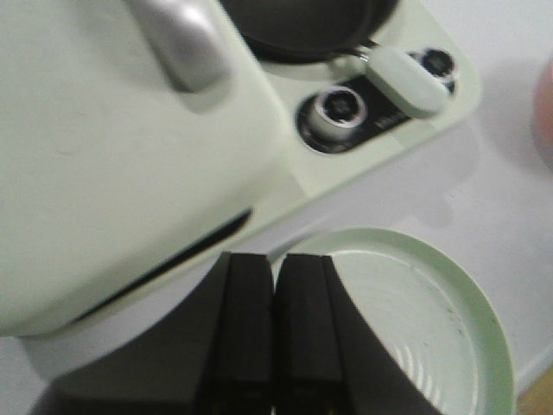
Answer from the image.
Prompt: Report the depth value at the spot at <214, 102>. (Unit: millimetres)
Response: The camera is 202 millimetres from the spot at <214, 102>.

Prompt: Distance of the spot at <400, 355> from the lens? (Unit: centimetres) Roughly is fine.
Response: Depth: 29 centimetres.

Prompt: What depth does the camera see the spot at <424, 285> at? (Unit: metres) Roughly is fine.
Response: Estimated at 0.32 metres.

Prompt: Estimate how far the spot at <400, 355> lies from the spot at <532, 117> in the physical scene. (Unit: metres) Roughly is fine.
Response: Roughly 0.27 metres.

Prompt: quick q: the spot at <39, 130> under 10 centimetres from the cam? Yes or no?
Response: no

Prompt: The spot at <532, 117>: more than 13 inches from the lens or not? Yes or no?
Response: yes

